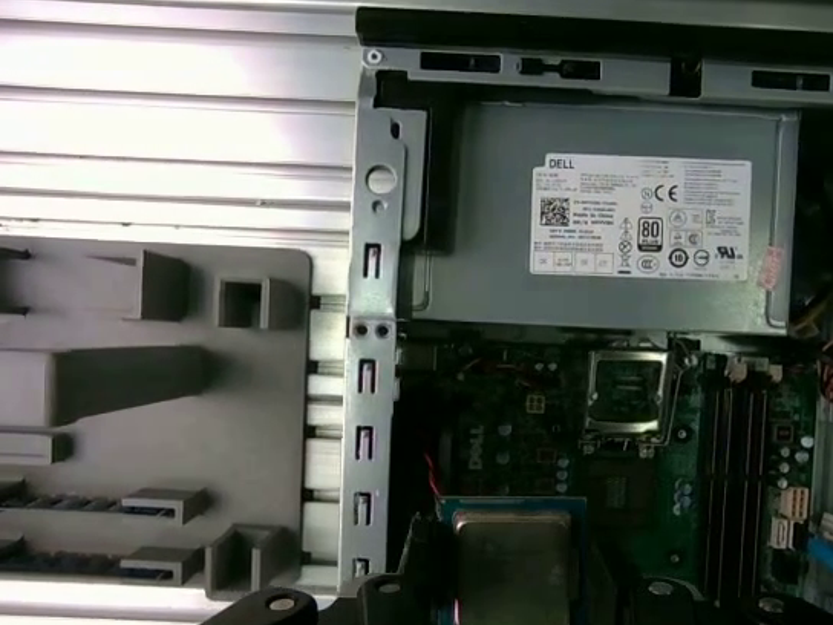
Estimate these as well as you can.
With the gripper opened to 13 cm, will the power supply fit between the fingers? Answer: yes
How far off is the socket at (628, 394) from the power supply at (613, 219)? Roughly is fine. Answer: 17 cm
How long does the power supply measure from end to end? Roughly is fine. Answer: 12 cm
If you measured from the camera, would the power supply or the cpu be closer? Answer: the cpu
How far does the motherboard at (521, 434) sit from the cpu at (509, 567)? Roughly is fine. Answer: 21 cm
